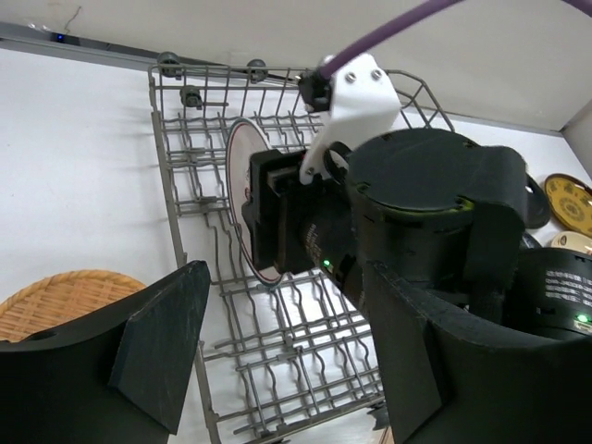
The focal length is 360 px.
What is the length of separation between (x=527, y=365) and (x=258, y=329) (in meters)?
0.378

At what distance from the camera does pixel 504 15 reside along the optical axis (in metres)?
0.598

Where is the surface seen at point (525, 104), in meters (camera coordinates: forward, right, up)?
(0.777, 0.493, 0.268)

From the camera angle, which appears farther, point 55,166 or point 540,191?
point 540,191

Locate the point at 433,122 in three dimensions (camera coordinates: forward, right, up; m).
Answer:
(0.712, 0.267, 0.207)

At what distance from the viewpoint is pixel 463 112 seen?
2.541ft

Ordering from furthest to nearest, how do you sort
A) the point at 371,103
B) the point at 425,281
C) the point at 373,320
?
the point at 371,103
the point at 425,281
the point at 373,320

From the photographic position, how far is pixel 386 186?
14.9 centimetres

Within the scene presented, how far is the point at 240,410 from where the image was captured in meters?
0.360

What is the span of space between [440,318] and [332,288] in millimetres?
380

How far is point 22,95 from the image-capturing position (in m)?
0.475

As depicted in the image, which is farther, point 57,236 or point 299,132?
point 299,132

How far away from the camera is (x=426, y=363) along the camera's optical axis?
76 mm

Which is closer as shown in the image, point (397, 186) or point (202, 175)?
point (397, 186)

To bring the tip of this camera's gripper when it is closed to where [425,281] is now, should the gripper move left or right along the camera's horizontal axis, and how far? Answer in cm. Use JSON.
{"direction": "right", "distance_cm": 6.4}

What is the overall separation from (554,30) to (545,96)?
0.167 meters

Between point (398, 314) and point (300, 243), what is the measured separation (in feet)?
0.532

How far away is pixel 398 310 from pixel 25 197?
46.3 centimetres

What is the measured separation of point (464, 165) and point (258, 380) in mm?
315

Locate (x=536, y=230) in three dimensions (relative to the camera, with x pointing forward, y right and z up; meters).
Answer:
(0.628, 0.418, -0.006)

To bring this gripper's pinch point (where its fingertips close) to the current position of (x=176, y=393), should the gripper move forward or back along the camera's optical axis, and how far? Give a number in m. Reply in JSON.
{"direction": "back", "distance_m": 0.041}

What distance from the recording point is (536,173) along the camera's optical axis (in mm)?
718

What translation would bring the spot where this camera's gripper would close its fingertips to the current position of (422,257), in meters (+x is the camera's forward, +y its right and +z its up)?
(0.004, 0.058, 0.003)

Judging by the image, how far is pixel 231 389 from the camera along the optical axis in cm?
36.7

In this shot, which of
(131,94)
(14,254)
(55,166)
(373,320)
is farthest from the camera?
(131,94)

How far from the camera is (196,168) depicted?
0.493 metres

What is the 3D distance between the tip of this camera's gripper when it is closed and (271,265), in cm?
14.2
